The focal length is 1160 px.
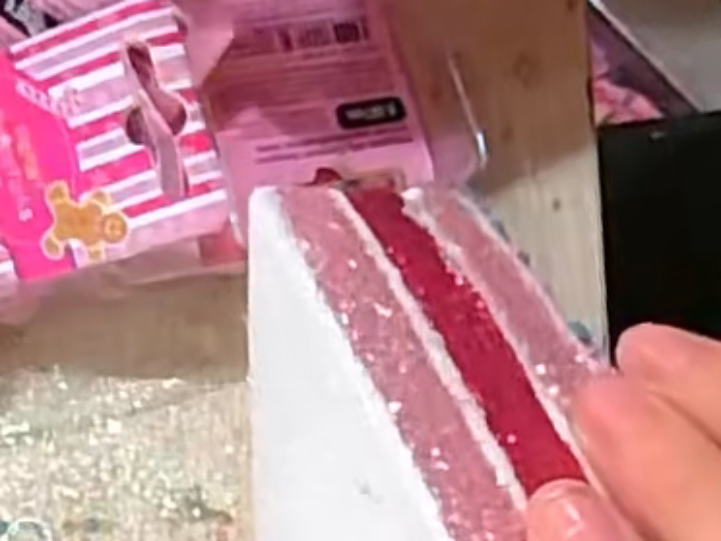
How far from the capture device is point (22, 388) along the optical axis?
0.232 meters

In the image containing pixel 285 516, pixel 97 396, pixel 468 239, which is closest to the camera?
pixel 285 516

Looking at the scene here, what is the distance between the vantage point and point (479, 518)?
163 mm

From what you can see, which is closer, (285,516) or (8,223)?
(285,516)

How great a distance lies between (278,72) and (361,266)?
6.9cm

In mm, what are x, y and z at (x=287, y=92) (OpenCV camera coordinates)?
(-16, -37, 245)

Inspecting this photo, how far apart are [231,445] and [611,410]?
0.278 feet

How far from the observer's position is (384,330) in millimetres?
183

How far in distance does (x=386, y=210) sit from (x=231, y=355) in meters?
0.053

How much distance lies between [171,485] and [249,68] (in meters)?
0.088

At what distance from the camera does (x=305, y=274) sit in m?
0.188

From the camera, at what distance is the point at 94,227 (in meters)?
0.215

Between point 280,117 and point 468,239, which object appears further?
point 280,117

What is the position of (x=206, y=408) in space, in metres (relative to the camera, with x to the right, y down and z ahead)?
(-0.032, 0.028, 0.236)

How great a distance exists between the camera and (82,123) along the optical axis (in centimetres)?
21.5

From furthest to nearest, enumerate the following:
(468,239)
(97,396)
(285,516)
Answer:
(97,396) → (468,239) → (285,516)

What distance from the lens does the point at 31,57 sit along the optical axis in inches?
8.43

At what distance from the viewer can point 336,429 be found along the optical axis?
178 millimetres

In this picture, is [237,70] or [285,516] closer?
[285,516]

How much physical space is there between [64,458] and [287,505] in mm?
61

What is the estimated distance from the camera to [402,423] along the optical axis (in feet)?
0.559

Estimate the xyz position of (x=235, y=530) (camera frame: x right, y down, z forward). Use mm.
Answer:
(-25, 51, 227)
